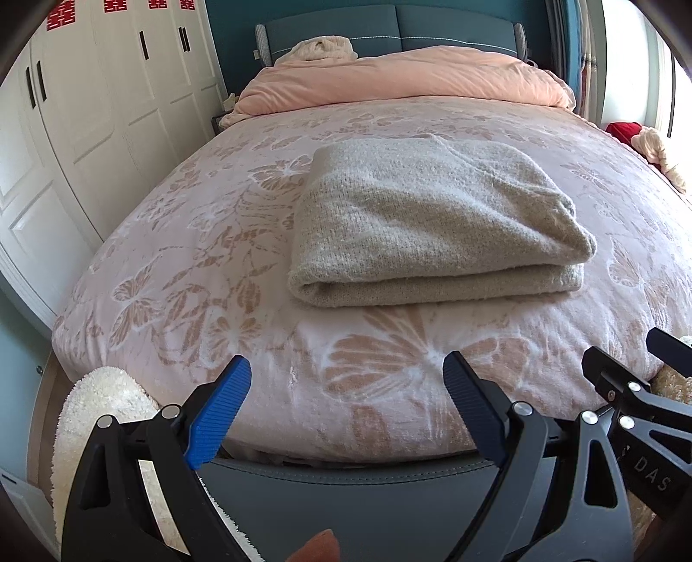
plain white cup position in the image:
not visible
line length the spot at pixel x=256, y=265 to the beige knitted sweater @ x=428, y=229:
0.162 m
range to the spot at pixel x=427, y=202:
0.184 m
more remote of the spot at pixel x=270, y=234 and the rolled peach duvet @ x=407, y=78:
the rolled peach duvet @ x=407, y=78
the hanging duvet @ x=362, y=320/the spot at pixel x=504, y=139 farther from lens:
can't see any hanging duvet
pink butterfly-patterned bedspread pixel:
x=208, y=268
